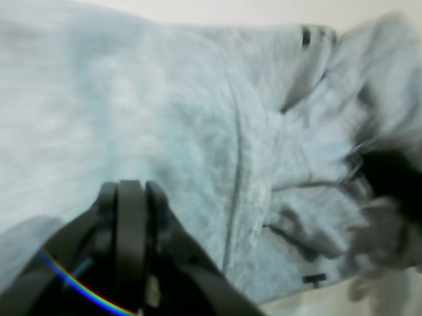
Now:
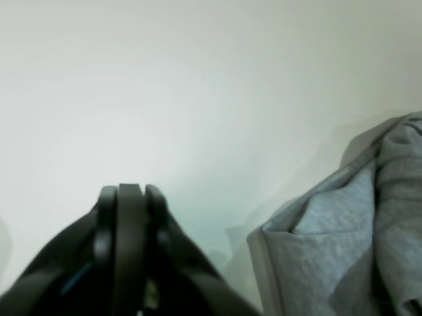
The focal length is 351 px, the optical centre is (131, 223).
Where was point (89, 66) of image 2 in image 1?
out of view
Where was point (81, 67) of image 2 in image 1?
out of view
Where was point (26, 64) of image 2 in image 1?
out of view
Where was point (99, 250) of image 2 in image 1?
on the gripper
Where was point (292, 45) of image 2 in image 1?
out of view
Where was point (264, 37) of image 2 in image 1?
out of view
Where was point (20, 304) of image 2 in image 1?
on the gripper
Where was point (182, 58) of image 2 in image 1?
out of view
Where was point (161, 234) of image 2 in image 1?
on the gripper
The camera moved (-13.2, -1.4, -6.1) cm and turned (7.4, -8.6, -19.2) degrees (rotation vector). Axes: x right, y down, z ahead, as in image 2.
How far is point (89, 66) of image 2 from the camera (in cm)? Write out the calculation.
In image 1: out of view, so can't triangulate
Depth ≈ 18.4 cm
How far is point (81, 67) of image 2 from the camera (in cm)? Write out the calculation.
In image 1: out of view, so can't triangulate
Depth ≈ 18.3 cm
